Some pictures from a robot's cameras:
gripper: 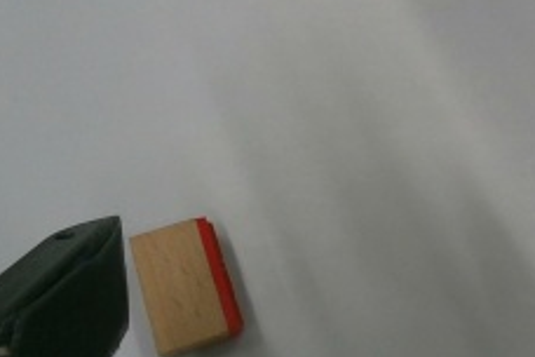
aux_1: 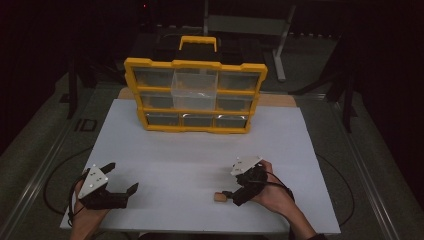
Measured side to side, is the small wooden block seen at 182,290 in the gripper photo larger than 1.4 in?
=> No
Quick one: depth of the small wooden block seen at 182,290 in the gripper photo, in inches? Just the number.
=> 6
